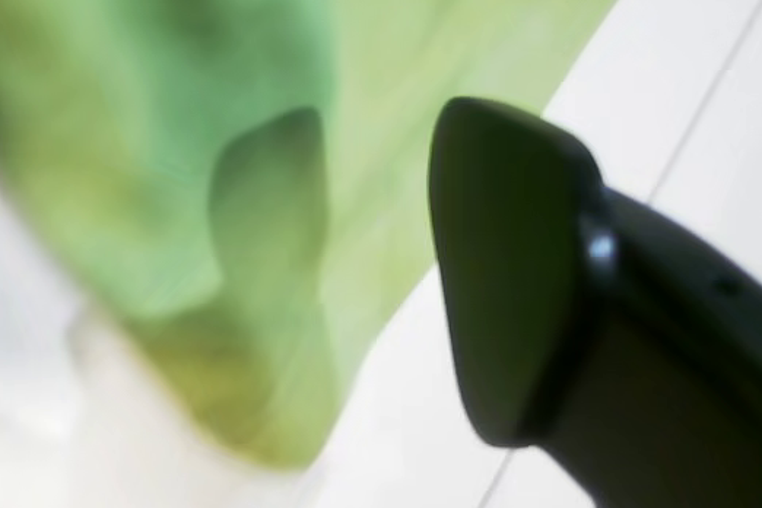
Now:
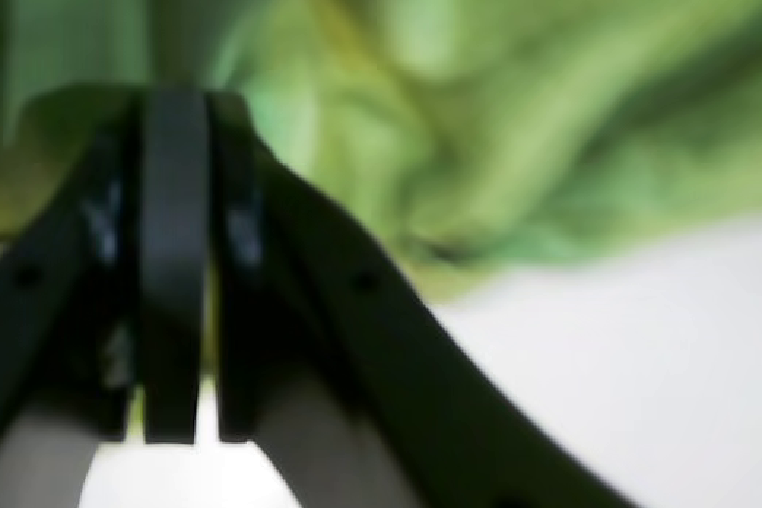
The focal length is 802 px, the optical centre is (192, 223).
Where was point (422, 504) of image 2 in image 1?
on the gripper
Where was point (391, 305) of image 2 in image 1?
on the gripper
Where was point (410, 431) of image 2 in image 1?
on the gripper
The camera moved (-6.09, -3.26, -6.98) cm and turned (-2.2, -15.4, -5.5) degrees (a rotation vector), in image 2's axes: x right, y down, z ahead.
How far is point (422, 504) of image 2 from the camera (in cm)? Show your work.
Same point in image 1: it moves with the camera, so can't triangulate
Depth ≈ 5.8 cm
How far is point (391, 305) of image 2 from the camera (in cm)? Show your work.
Same point in image 1: it moves with the camera, so can't triangulate
Depth ≈ 7.8 cm
